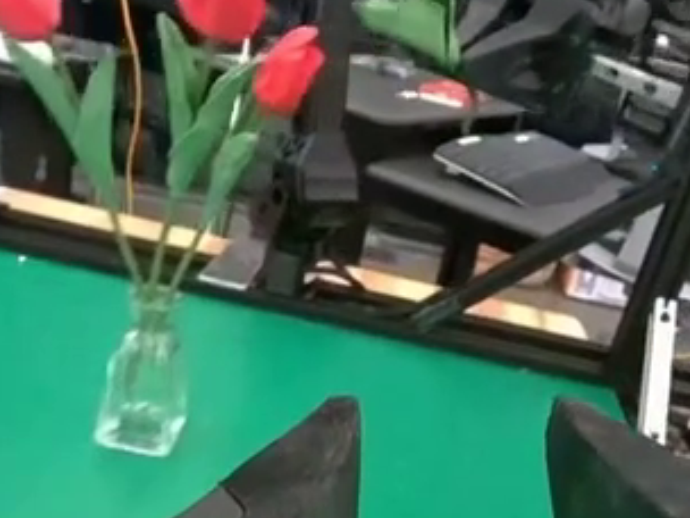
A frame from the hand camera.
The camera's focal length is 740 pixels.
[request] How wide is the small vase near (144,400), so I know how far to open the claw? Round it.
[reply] Approximately 0.05 m.
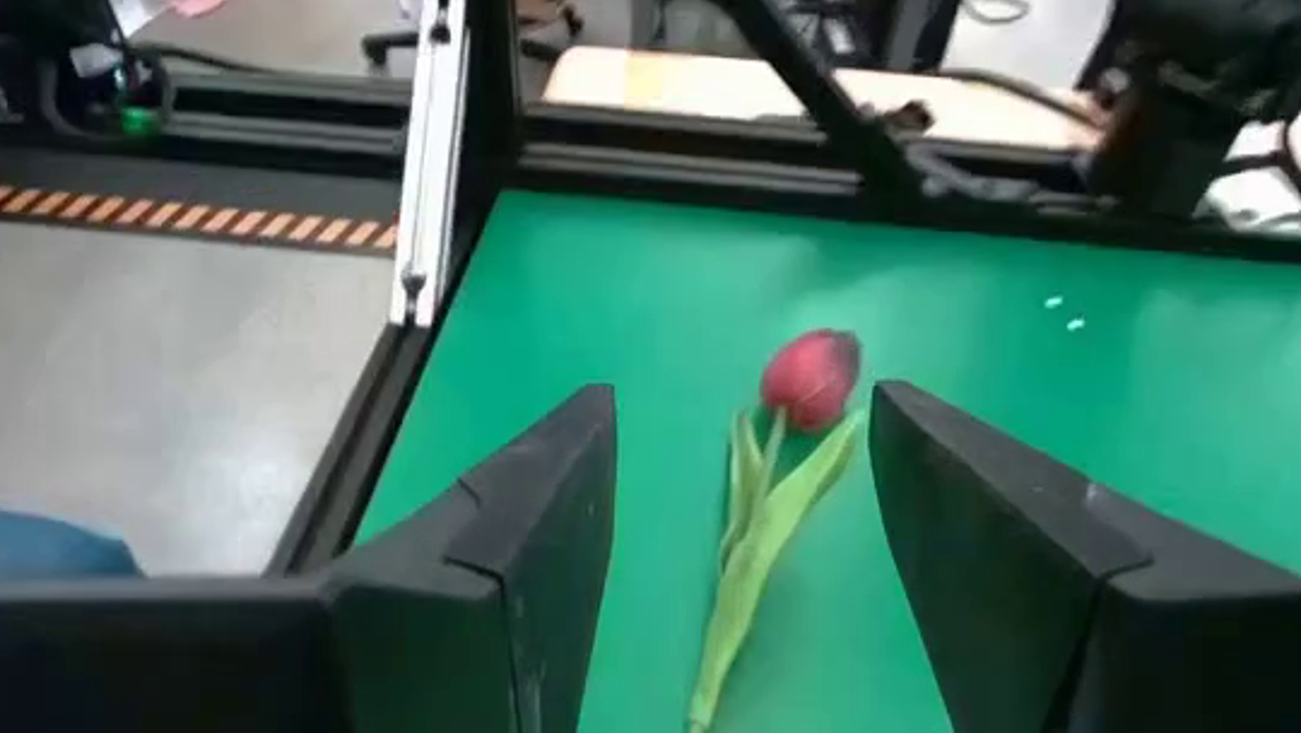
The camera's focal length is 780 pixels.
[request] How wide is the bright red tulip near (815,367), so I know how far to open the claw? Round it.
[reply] Approximately 0.03 m.
